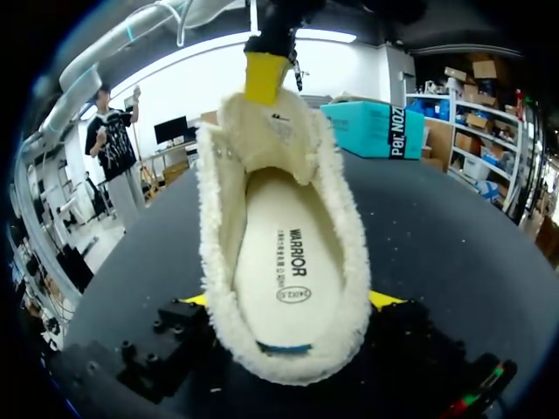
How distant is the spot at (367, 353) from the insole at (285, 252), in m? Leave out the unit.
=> 0.079
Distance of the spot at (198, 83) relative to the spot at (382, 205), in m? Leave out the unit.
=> 3.663
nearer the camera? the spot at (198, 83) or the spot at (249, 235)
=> spot at (249, 235)
